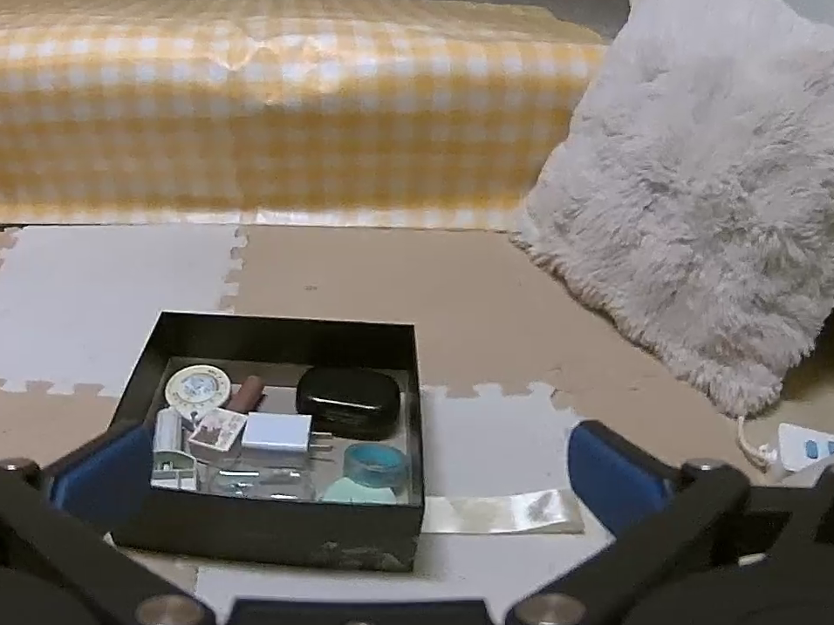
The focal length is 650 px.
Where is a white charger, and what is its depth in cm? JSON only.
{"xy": [276, 431], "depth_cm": 44.9}
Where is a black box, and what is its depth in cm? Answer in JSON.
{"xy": [263, 528], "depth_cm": 35.6}
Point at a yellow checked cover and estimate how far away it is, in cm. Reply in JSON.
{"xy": [247, 96], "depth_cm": 65.8}
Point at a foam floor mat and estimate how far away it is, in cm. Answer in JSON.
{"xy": [90, 296], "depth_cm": 62.5}
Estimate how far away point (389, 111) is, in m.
0.68
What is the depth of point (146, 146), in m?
0.70
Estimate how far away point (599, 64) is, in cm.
68.0
